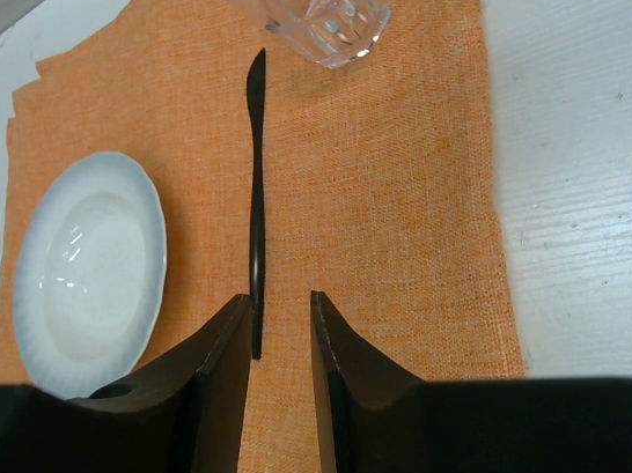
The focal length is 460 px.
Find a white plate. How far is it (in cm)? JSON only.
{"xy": [89, 280], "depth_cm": 35.9}
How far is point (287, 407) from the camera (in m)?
0.257
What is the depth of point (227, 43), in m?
0.330
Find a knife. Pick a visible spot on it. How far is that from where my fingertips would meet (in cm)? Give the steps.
Where the fingertips would meet: at (280, 303), depth ≈ 14.9 cm
Knife: at (256, 75), depth ≈ 31.6 cm
Forward = object depth - fingertip depth = 31.6 - 14.9 = 16.7 cm
Right of the fingertips ≈ -2.2 cm
Down from the fingertips ≈ -13.6 cm
Straight-line distance = sqrt(forward^2 + right^2 + down^2) = sqrt(16.7^2 + (-2.2)^2 + (-13.6)^2) = 21.6 cm
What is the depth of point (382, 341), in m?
0.234
